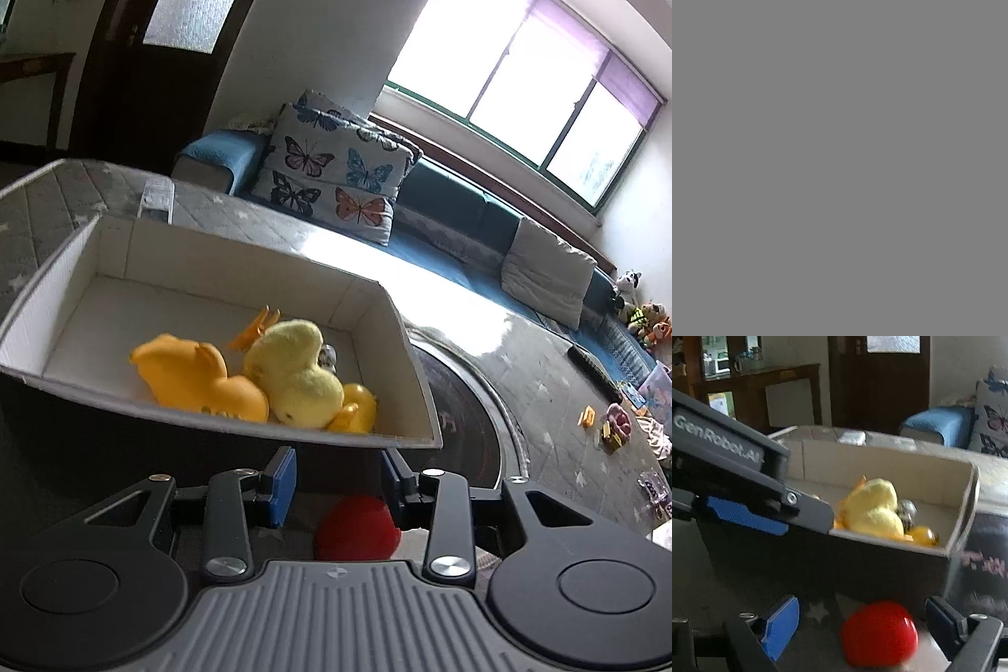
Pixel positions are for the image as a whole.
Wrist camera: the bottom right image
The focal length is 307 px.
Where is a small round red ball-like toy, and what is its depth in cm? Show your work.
Position in the image: (879, 633)
Endpoints: (841, 639), (917, 631)
Apparent size = sqrt((917 - 841)**2 + (639 - 631)**2) = 76 px
Actual size ~ 5.5 cm
Depth = focal length * actual size / apparent size = 307 * 5.5 / 76 = 22.2 cm
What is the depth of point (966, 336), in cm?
160.7
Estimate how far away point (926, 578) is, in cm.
21.9
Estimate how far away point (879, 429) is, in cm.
246.7
